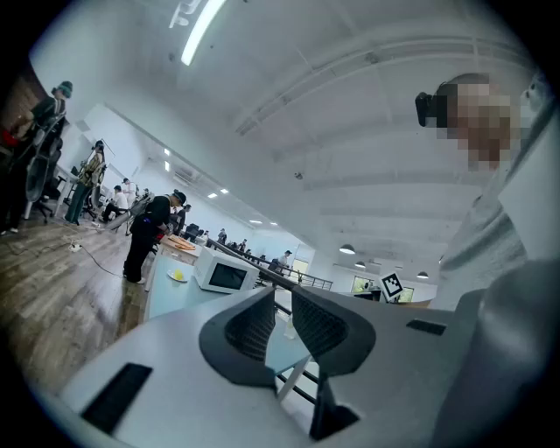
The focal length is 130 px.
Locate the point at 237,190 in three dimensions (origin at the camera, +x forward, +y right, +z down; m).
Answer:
(2.843, -0.982, -0.735)

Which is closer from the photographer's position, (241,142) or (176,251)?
(176,251)

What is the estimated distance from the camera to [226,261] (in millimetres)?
859

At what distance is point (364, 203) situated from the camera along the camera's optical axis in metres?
3.664

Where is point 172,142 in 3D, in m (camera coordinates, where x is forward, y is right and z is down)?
(1.767, -1.964, -1.467)

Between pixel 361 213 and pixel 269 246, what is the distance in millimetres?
3871

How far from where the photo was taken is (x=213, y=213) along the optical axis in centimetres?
590.8

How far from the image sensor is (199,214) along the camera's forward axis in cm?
549.5

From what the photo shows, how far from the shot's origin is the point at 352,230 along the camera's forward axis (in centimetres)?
514.1

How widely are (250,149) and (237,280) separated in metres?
2.980

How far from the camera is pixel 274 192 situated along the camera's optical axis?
3.573 metres

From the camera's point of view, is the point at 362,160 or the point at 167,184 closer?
the point at 362,160

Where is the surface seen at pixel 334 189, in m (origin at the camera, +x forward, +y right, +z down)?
(3.688, 1.581, -0.993)

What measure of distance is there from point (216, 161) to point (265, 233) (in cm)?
401.4

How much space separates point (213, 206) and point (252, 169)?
3855 millimetres

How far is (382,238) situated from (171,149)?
7063 millimetres

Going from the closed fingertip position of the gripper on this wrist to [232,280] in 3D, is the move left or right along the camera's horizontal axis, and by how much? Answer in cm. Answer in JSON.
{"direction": "left", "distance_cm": 37.0}

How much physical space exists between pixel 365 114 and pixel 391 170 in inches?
57.61

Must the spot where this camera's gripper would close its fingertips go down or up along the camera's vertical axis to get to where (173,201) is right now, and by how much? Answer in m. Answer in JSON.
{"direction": "up", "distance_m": 0.378}

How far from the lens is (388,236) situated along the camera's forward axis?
437.2 centimetres

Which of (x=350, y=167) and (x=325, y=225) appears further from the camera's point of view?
(x=325, y=225)

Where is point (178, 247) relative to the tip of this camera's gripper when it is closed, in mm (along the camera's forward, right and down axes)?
(1413, -1417, 279)

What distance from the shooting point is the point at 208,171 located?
234.4 centimetres

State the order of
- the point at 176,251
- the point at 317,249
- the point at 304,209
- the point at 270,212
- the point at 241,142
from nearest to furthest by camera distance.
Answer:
the point at 176,251
the point at 241,142
the point at 270,212
the point at 304,209
the point at 317,249

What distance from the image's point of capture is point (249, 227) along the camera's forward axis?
19.526 ft

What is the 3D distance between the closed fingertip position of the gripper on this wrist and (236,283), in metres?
0.975

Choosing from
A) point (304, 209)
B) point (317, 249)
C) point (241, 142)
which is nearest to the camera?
point (241, 142)
